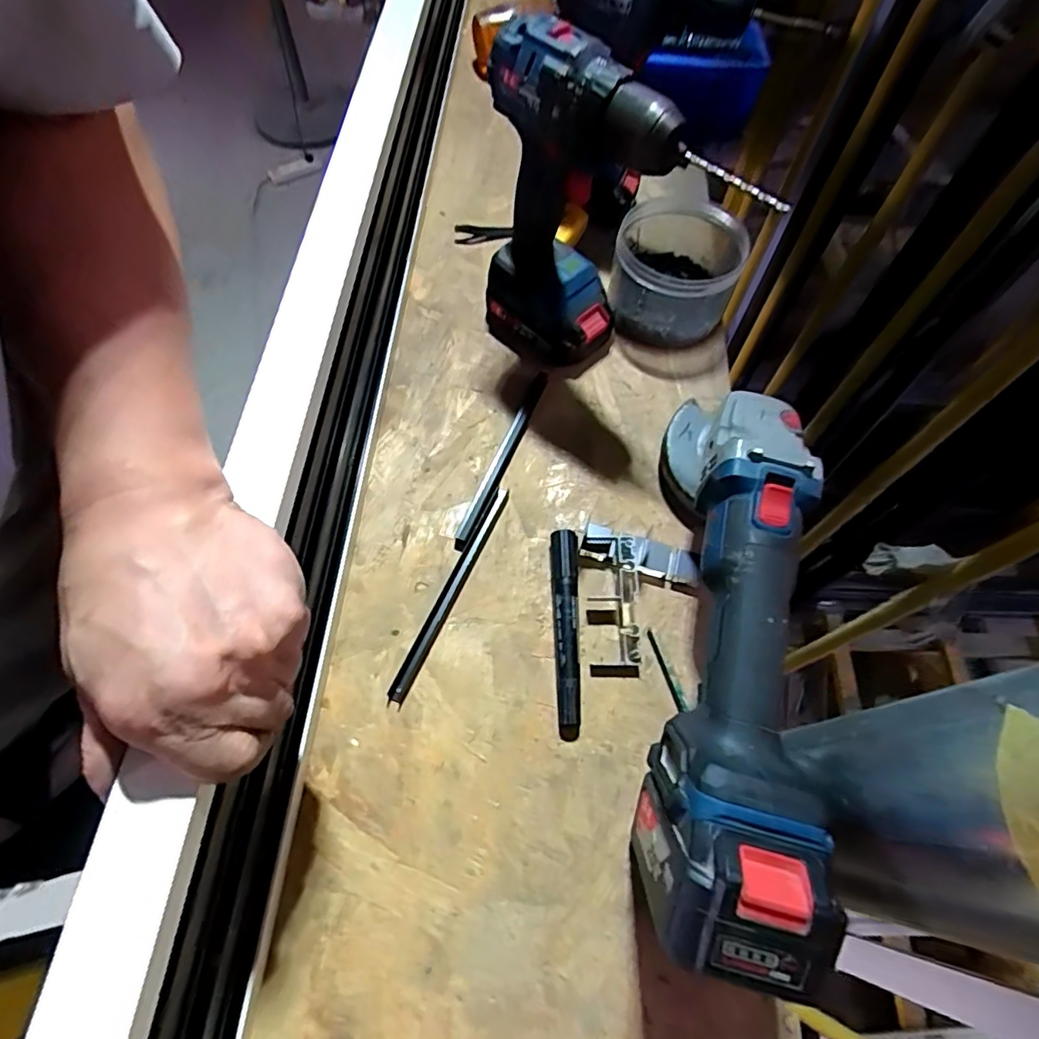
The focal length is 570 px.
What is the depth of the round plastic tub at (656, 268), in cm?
53.8
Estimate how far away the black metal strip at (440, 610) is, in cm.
43.0
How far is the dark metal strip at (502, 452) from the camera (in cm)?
48.0
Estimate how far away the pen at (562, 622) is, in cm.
40.8
